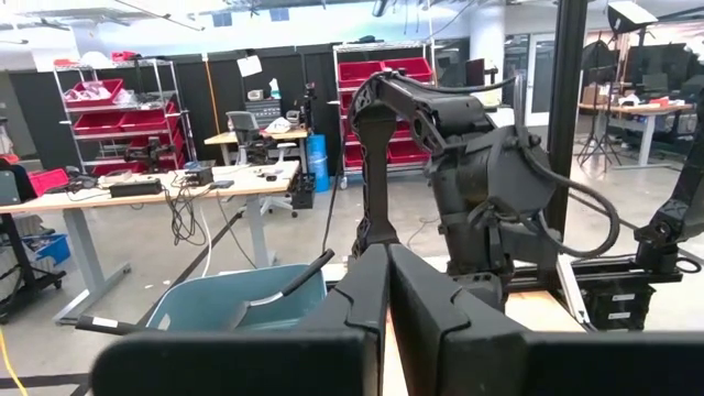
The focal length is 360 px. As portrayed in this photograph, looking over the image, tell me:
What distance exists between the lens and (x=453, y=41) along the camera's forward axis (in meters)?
4.884

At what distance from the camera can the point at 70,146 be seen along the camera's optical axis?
4.634 metres

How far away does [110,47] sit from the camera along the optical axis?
15.324 feet

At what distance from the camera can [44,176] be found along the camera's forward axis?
2184 millimetres

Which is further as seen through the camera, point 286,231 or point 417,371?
point 286,231

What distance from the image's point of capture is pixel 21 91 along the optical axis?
4417mm

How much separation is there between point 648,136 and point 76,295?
20.074 ft

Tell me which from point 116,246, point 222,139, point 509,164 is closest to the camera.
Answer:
point 509,164

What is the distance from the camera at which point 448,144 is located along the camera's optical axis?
35.9 centimetres

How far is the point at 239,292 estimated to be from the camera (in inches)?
25.96

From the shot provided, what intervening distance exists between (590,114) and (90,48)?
688.7cm

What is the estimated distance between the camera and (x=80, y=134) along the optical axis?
4458 mm

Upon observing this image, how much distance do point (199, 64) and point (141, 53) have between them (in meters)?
0.837

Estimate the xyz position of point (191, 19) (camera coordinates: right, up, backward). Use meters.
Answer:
(-2.178, 2.433, -4.717)

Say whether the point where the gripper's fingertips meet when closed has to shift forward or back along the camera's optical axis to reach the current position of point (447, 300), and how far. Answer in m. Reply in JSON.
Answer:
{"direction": "back", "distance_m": 0.041}

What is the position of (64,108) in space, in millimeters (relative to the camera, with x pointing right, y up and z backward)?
(-3600, 1151, -4363)

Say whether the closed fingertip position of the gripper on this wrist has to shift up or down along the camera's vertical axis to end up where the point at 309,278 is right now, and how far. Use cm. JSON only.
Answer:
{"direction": "down", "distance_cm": 12.4}

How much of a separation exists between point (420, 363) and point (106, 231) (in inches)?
177.83

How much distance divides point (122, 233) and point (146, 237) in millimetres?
362

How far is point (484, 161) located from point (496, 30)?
5.310 metres

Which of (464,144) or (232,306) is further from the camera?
(232,306)

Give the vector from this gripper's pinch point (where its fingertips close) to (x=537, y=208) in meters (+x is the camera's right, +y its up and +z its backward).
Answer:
(0.150, 0.013, -0.201)

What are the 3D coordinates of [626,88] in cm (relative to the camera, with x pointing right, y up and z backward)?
(361.4, 150.0, -468.7)

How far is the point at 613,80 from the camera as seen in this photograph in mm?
4544

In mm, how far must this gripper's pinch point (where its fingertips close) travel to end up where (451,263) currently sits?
307

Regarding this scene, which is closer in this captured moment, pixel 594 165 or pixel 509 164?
pixel 509 164

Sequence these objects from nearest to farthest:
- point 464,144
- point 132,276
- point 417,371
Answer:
point 417,371
point 464,144
point 132,276
